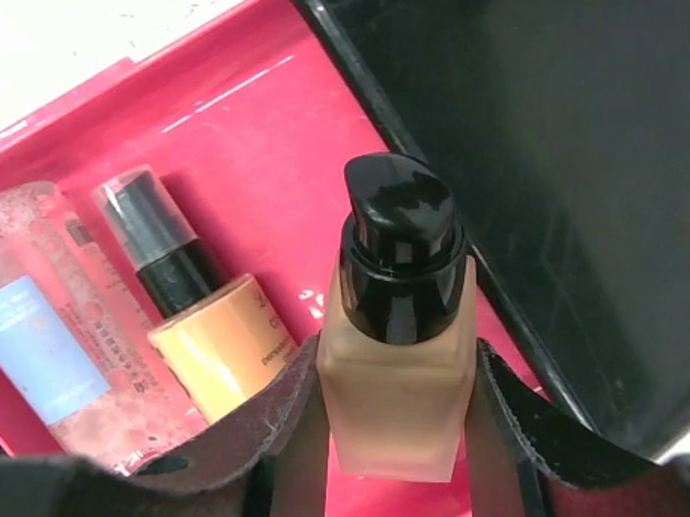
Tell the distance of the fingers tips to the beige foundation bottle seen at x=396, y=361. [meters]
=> I estimate 0.034 metres.
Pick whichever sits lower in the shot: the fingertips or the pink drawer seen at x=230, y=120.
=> The fingertips are lower in the shot.
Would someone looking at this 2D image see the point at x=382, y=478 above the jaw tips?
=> No.
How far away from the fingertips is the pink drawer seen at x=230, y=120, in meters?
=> approx 0.098 metres
